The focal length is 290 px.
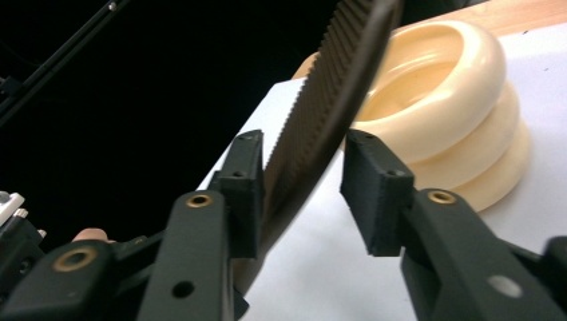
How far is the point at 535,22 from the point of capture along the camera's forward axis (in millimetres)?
277

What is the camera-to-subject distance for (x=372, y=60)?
8.1 cm

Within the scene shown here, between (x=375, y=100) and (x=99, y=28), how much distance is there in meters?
1.016

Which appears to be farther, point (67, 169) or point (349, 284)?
point (67, 169)

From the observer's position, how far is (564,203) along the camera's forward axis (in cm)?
16.3

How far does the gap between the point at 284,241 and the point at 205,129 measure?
3.310ft

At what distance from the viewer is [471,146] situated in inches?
6.04

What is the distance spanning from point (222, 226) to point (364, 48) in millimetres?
61

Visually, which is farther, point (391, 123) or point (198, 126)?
point (198, 126)

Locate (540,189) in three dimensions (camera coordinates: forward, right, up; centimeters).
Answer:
(17.4, 15.6, -1.7)

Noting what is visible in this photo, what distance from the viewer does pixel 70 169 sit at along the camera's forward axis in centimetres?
100.3

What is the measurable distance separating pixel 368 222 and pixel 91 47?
115.7 centimetres

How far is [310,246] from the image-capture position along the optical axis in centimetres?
26.6

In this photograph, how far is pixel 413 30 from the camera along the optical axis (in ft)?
0.615

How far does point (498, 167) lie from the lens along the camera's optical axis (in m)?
0.167

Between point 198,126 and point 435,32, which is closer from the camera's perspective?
point 435,32

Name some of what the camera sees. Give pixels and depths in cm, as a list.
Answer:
- cup (455,100): 13.8 cm

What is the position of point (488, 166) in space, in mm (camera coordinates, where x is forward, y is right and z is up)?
(162, 116, -3)
